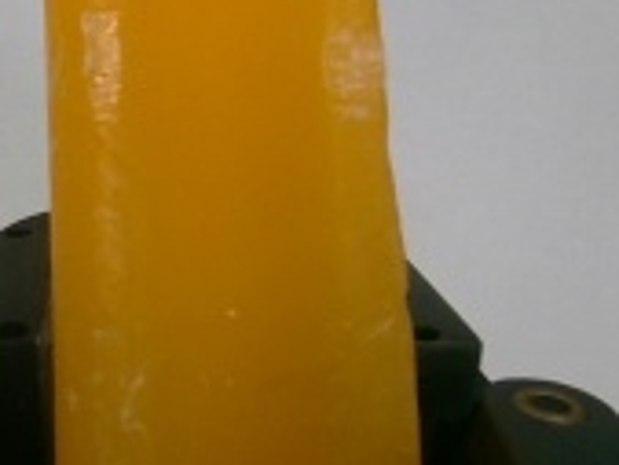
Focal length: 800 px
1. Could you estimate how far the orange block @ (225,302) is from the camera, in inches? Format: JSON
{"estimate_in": 2.8}
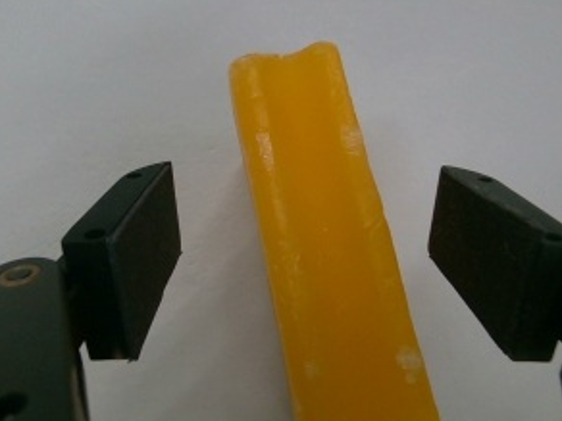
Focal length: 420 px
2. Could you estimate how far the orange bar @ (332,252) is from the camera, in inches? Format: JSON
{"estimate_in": 3.7}
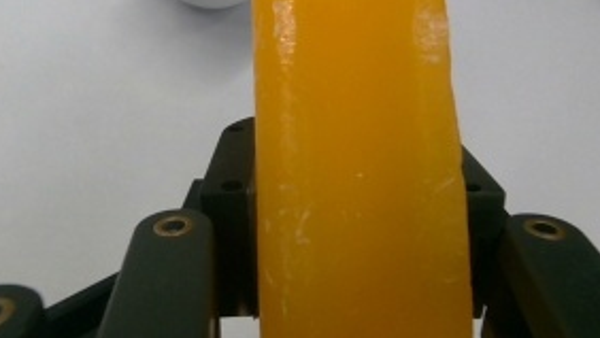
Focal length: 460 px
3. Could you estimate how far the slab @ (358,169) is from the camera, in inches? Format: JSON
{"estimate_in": 2.9}
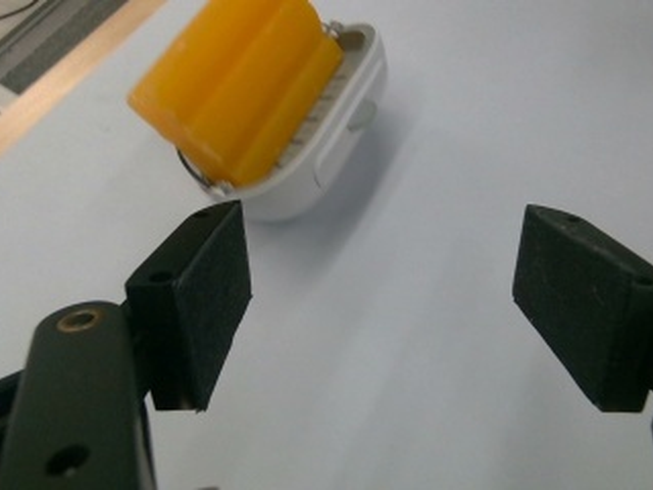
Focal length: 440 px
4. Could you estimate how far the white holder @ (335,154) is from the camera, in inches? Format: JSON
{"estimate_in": 8.7}
